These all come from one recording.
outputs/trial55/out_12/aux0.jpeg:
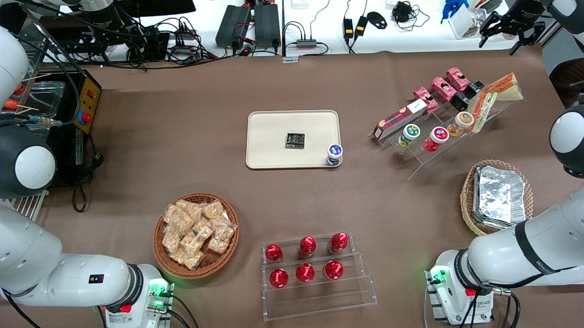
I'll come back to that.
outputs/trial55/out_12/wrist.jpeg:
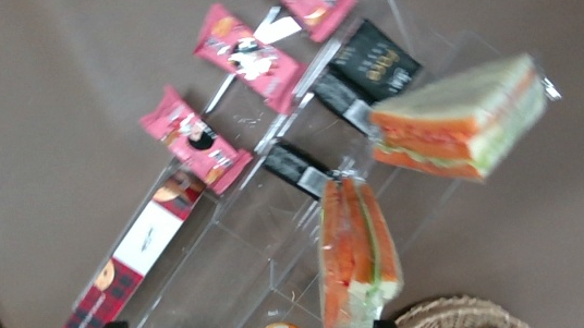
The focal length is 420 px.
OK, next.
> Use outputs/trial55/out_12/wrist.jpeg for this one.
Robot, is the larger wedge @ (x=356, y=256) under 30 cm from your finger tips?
yes
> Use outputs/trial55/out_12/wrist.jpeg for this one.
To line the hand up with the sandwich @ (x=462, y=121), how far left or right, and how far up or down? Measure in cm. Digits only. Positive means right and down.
12.8, -7.6
